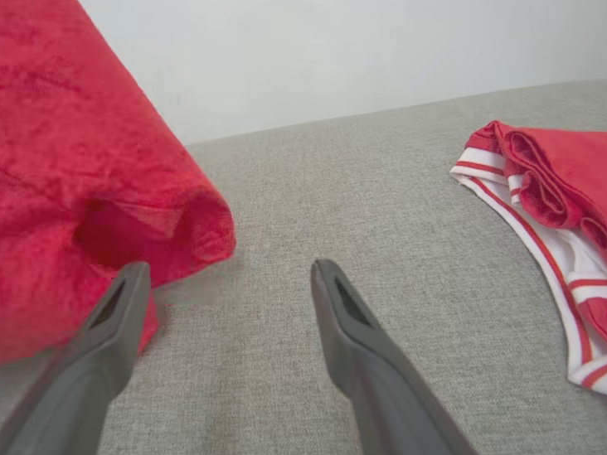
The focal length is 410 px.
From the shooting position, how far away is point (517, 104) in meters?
0.389

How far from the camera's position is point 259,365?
176 mm

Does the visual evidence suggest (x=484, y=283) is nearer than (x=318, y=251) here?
Yes

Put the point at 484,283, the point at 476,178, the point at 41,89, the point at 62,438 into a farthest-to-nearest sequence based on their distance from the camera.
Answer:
the point at 476,178 → the point at 484,283 → the point at 41,89 → the point at 62,438

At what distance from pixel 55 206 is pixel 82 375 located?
0.362ft

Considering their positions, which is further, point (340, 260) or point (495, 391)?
point (340, 260)

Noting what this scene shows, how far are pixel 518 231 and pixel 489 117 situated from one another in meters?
0.170

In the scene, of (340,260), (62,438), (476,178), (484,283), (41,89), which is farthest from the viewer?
(476,178)

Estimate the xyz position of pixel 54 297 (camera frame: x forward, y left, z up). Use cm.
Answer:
(15.6, 10.4, -2.9)

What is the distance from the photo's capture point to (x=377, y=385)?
2.85 inches

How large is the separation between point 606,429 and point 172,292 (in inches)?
7.65

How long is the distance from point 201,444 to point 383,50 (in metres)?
0.537

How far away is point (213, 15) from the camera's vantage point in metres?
0.520

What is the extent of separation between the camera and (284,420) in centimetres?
15.7

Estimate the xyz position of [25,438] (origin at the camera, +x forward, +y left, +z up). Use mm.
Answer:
(54, 43, -33)

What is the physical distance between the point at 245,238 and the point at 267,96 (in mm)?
380

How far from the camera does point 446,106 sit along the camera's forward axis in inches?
15.92

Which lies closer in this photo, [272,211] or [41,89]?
[41,89]

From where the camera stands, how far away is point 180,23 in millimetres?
521

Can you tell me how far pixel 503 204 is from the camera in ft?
0.816

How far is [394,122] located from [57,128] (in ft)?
0.971

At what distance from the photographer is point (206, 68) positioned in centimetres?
55.1

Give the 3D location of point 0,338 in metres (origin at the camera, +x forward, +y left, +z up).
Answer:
(0.151, 0.127, -0.046)
